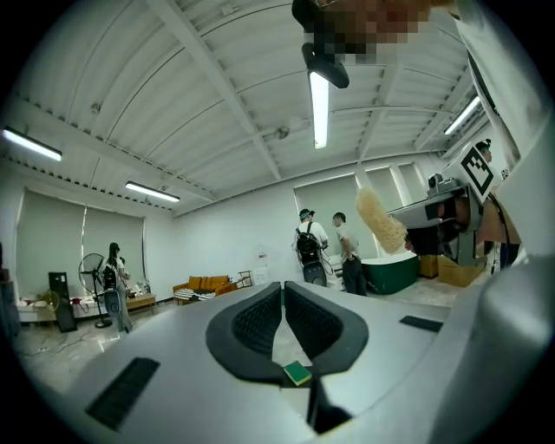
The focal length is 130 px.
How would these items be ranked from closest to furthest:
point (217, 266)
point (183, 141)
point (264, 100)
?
1. point (264, 100)
2. point (183, 141)
3. point (217, 266)

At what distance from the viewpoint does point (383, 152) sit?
7.469ft

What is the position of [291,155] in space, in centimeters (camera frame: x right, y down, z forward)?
(24.2, -124.3, 239.2)

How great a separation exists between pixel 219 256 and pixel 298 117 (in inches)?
128.27

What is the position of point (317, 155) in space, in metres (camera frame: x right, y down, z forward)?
(0.802, -1.330, 2.510)

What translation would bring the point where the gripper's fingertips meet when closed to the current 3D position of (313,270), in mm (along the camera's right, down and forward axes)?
(470, 661, 1620)

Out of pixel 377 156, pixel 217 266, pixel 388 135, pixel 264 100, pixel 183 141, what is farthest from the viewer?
pixel 217 266

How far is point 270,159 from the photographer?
84.68 inches

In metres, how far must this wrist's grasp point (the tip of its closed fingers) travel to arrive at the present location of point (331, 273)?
1.914

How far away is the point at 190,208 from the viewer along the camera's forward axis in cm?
334.3

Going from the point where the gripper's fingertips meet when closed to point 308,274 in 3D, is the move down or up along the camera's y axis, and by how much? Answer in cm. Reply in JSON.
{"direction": "down", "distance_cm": 72.6}

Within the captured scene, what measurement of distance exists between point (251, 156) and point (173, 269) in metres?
3.756

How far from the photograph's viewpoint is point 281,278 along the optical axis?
8.748 feet

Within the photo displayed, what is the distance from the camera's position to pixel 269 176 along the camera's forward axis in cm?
293.0

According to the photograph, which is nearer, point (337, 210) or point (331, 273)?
point (331, 273)

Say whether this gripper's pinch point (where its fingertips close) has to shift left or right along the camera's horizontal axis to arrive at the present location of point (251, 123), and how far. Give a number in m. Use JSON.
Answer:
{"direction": "left", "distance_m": 0.350}

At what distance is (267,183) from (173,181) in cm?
197.2

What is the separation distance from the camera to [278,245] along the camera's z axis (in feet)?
9.292

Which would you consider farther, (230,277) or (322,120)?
(230,277)

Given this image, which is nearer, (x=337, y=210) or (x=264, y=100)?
(x=264, y=100)

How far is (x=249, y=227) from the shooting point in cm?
304.6

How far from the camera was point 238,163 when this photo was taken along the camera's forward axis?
92.02 inches

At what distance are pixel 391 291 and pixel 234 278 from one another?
3223mm

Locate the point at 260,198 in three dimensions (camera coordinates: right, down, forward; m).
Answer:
(-0.459, -0.518, 3.144)

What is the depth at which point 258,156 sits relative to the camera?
2.249m

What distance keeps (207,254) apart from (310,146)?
136.68 inches

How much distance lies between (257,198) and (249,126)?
190.2 cm
